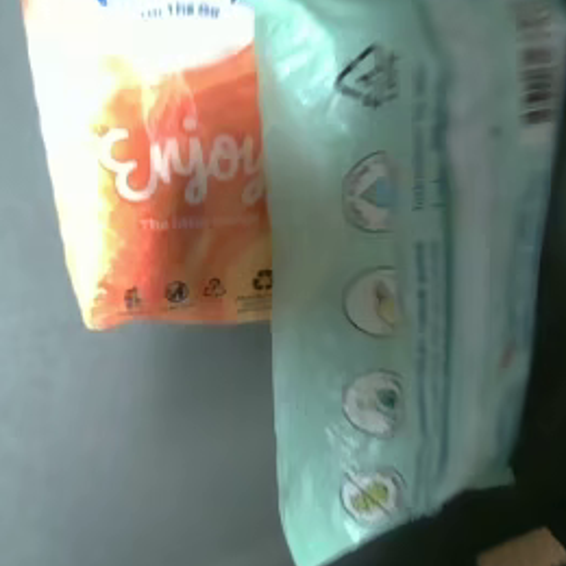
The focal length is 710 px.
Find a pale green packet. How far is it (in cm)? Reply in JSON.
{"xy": [414, 38], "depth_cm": 11.6}
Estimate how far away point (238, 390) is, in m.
0.171
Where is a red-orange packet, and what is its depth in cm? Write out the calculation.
Pixel: (138, 22)
Edges: (46, 143), (259, 126)
Size in the image = sqrt((259 - 46)^2 + (143 - 126)^2) = 214 px
Physical size: about 3.8 cm
Distance from the camera = focal length * physical size / size in the image = 710 * 3.8 / 214 = 12.6 cm
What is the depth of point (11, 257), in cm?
15.2
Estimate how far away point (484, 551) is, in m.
0.181
